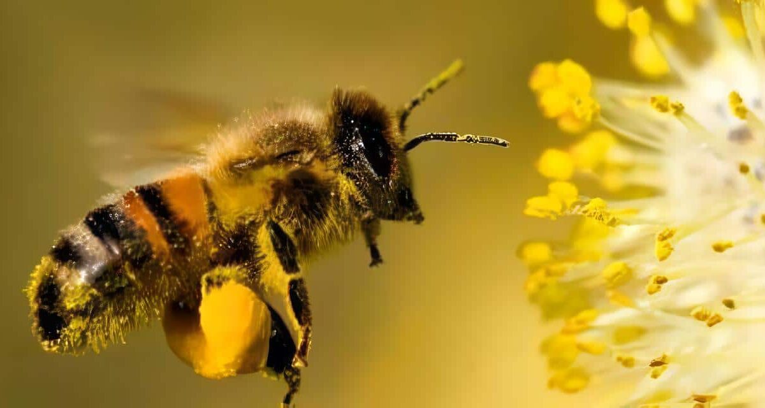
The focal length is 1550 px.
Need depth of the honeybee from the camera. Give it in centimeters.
4.8 cm.
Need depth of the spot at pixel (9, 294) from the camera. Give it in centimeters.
7.1 cm.
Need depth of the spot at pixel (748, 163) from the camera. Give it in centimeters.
5.7 cm.
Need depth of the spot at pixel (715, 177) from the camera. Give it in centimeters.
5.9 cm.
